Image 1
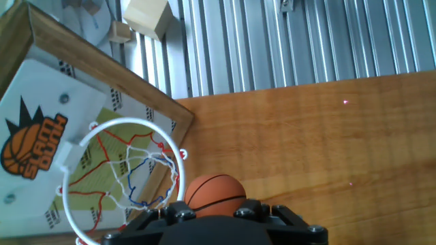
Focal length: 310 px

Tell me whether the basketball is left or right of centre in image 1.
left
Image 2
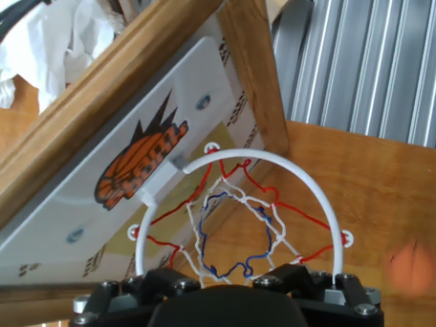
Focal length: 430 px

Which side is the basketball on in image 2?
right
